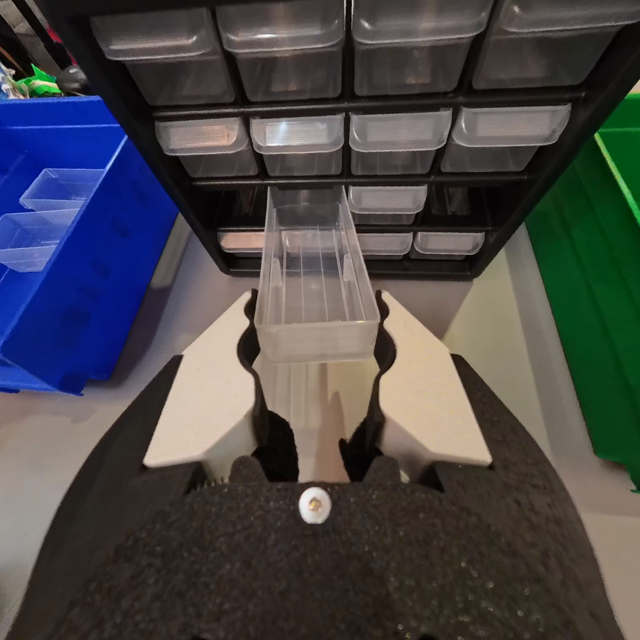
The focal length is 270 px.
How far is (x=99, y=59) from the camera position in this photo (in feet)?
0.422

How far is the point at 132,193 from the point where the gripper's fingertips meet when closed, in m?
0.239

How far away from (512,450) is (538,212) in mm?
311

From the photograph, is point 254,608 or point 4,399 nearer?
point 254,608

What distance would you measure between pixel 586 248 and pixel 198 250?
0.371 m

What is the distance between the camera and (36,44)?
2025mm

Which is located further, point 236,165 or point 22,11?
point 22,11

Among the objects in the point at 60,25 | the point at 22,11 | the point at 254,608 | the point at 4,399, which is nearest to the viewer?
the point at 254,608

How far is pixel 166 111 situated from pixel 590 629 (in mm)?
243

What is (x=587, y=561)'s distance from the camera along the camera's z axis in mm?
46

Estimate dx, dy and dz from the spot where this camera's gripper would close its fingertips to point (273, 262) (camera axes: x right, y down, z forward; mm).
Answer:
(-27, -19, 7)

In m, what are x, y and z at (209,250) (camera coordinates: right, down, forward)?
(-0.105, -0.065, 0.254)

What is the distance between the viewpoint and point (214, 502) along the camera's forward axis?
0.164 ft

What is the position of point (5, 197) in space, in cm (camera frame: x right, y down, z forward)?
(-37.4, -14.6, 32.0)

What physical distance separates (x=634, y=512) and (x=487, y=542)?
0.257 metres

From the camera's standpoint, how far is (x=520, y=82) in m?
0.136

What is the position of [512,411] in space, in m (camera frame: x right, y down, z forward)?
(0.158, 0.075, 0.221)

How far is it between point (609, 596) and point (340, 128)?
33.4cm

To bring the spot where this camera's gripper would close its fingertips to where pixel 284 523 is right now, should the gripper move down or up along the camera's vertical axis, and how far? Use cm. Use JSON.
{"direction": "down", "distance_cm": 5.1}

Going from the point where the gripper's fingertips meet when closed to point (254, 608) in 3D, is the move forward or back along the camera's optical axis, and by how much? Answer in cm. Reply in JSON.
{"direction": "back", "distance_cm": 11.4}

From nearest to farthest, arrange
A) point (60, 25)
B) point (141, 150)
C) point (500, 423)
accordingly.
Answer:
point (500, 423)
point (60, 25)
point (141, 150)

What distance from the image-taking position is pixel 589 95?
13.2 centimetres

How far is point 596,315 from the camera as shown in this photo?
0.201m

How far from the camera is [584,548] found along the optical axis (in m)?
0.047

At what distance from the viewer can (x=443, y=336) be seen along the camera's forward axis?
252mm

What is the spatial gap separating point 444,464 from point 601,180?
0.264 metres
